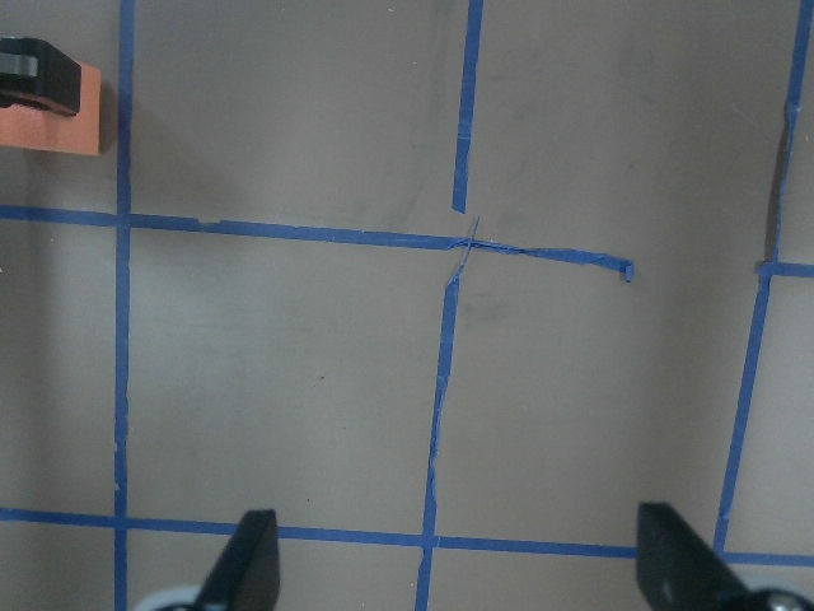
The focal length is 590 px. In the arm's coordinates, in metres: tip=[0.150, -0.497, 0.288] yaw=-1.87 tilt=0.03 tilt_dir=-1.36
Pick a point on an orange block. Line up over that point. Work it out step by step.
Orange block: at (27, 127)
Spot straight below the gripper: (417, 350)
Offset right in the image: about -0.237 m
Offset up in the image: about 0.155 m
Image right, in the arm's axes = (cos(yaw), sin(yaw)) = (cos(-1.87), sin(-1.87)) = (-0.295, -0.956)
Image up, in the arm's axes = (-sin(yaw), cos(yaw)) = (0.956, -0.295)
Move = offset right * image right + offset up * image up = -0.237 * (-0.295, -0.956) + 0.155 * (0.956, -0.295) = (0.218, 0.181) m
Target = tip + move = (0.150, -0.497) + (0.218, 0.181) = (0.368, -0.316) m
Length of the move = sqrt(0.218^2 + 0.181^2) = 0.283 m
Lined up to begin with (within 0.02 m)? 0.283 >= 0.02, so no
